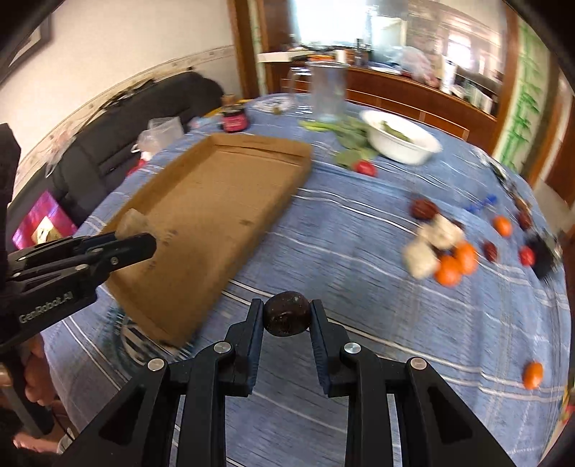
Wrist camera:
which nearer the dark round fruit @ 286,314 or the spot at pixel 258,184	The dark round fruit @ 286,314.
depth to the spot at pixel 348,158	33.1 cm.
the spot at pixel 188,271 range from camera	22.4 cm.
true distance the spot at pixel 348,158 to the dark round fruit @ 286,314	30.7 cm.
